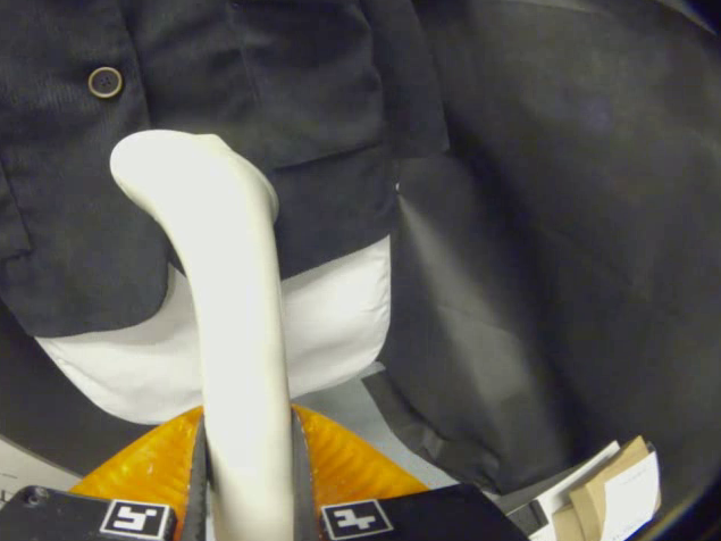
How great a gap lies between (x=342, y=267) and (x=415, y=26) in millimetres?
246

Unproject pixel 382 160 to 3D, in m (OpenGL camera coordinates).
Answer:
(0.020, 0.093, -0.264)

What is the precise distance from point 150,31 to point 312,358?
0.33 meters

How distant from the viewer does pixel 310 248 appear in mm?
270

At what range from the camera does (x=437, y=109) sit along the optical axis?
11.87 inches

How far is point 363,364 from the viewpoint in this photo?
0.39 m

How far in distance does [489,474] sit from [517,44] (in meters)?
1.13

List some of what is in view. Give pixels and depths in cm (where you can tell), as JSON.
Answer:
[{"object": "white shirt", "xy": [326, 326], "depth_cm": 32.1}, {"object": "little cardboard box", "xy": [610, 502]}, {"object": "black jacket", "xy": [156, 53], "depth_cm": 15.0}, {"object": "garment steamer", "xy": [229, 304], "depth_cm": 12.0}]

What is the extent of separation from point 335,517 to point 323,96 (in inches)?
9.57

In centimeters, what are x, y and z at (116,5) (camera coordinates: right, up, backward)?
(-12.2, 18.0, -11.7)

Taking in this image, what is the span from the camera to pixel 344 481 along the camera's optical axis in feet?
0.29

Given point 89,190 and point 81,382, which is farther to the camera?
point 81,382

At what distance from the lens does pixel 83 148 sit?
15.5cm

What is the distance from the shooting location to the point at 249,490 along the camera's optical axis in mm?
95

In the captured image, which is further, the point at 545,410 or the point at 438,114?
the point at 545,410

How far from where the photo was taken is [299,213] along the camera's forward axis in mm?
250

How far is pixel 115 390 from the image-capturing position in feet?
0.84

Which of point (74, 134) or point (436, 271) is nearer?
point (74, 134)
